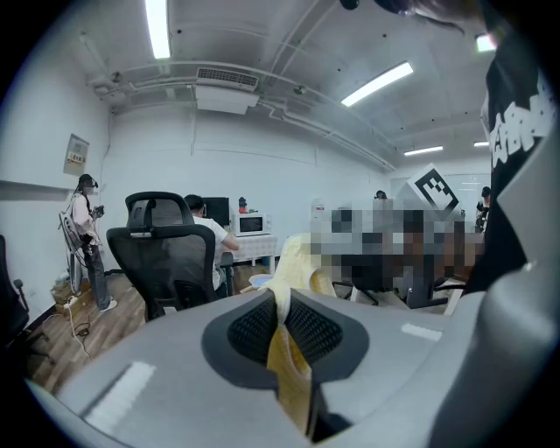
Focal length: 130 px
Query: What's the distance from my viewpoint to the surface at (377, 161)? No need to be exact.
Result: Roughly 3.8 meters from the viewpoint.
Query: closest to cam between the surface at (215, 181) and the surface at (363, 151)?
Result: The surface at (215, 181) is the nearer one.
Query: The surface at (215, 181) from the surface at (363, 151), distance? No need to be exact.
Result: Approximately 4.1 meters.
Query: Which object, the surface at (263, 129) or the surface at (170, 297), has more distance to the camera?
Result: I'd go with the surface at (263, 129).
Query: What distance separates the surface at (319, 183) from the camera? No need to be exact.
Result: Depth: 3.1 meters.
Query: In this picture, how far from the camera is the surface at (209, 117)? No need to be exact.
Result: I'd say 1.9 meters.
Query: What distance separates the surface at (209, 117) from the surface at (319, 183)? No need to be exact.
Result: They're about 2.8 meters apart.
